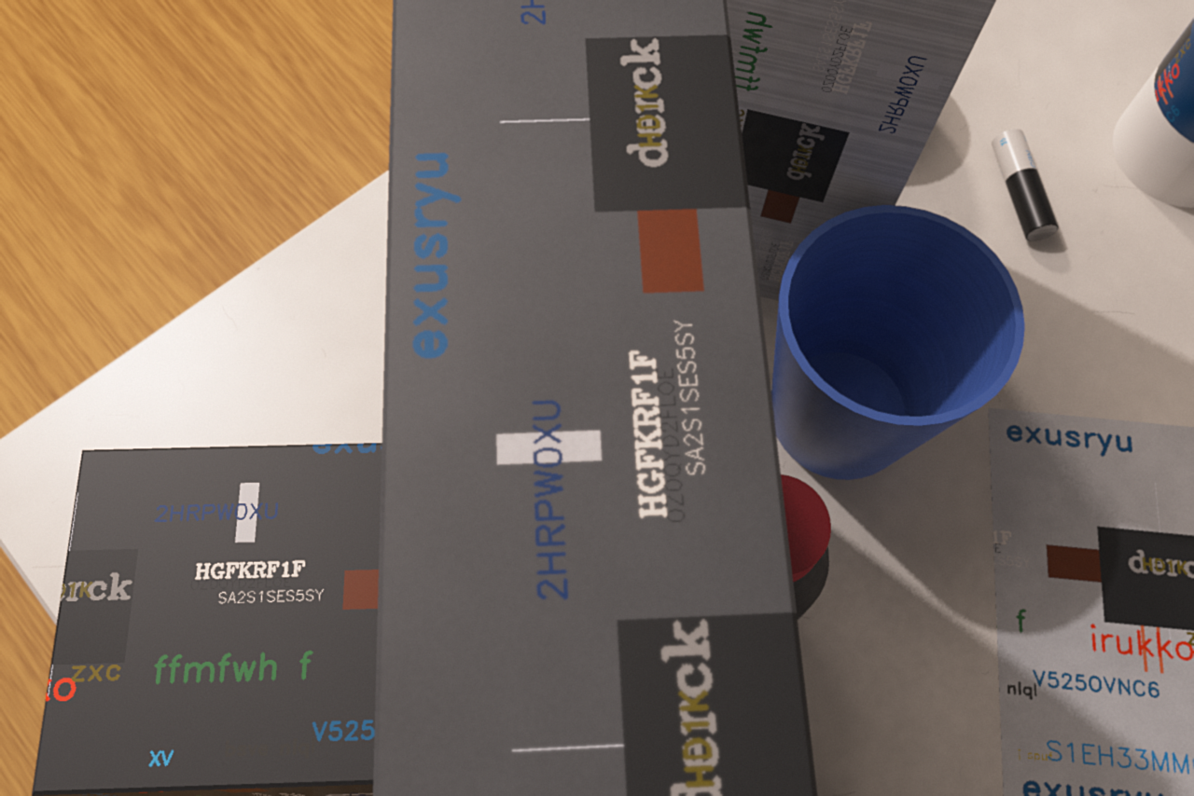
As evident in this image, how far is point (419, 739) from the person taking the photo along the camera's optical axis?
144 millimetres

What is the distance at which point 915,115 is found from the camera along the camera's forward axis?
13.96 inches

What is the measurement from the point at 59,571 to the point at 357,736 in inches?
10.56

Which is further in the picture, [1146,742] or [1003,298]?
[1146,742]

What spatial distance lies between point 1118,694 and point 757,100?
0.852 feet

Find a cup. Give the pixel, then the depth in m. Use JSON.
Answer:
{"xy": [888, 337], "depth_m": 0.453}

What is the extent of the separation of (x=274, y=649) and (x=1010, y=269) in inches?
14.85

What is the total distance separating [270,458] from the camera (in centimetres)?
24.2

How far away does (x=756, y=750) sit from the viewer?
144 mm

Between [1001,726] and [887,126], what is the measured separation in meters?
0.224

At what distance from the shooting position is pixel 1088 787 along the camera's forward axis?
412 millimetres

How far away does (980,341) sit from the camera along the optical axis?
401 millimetres

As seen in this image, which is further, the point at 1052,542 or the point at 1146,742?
the point at 1052,542

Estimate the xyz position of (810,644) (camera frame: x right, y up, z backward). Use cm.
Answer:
(8.1, -9.4, -43.0)

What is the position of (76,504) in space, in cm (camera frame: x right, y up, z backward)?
(-10.9, -2.2, -23.7)

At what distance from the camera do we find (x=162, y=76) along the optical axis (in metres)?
1.258

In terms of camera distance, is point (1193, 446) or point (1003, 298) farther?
point (1193, 446)

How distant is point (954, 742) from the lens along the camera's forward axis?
16.45 inches
